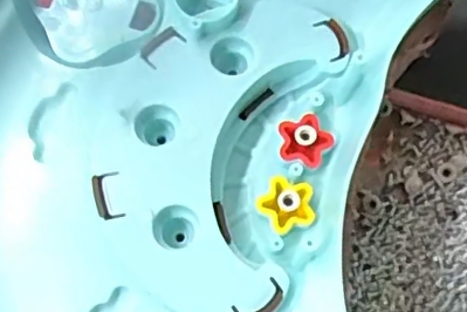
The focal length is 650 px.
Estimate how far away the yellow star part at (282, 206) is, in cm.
30.2
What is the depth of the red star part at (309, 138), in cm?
31.1
